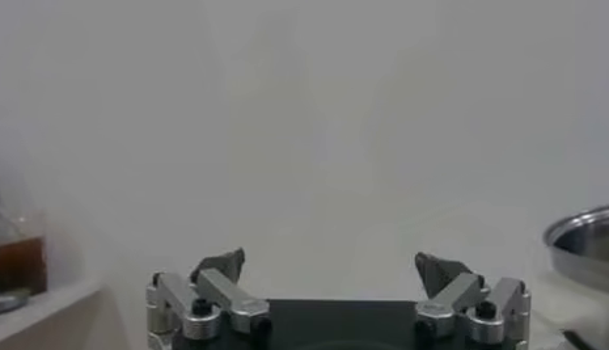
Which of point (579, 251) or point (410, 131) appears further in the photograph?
point (410, 131)

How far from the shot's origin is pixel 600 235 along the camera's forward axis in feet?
1.366

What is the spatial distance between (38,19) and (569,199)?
885 millimetres

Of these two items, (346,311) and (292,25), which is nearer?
(346,311)

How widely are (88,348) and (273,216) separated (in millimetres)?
379

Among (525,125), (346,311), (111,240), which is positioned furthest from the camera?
(111,240)

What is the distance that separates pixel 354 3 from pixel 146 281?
551 millimetres

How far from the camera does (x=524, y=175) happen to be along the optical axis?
64.2cm

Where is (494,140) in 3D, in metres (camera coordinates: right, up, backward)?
(0.289, 0.052, -0.644)

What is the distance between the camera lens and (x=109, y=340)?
723 millimetres

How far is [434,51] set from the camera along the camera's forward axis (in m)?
0.644

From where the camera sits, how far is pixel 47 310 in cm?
61.0

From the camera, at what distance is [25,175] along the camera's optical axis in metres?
0.717

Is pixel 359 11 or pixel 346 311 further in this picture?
pixel 359 11

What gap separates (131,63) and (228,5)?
18.1cm

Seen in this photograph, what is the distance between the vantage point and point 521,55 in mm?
633

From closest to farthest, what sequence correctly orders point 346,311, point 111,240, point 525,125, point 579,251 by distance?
point 346,311, point 579,251, point 525,125, point 111,240

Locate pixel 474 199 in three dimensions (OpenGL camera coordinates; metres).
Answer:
(0.260, -0.037, -0.652)

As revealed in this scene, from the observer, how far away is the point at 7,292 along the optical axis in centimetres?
61.2

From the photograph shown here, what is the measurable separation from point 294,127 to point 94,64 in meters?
0.339

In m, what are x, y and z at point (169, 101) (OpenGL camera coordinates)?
(-0.214, 0.117, -0.685)

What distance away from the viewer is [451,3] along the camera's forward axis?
0.638 metres

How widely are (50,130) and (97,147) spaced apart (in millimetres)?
85
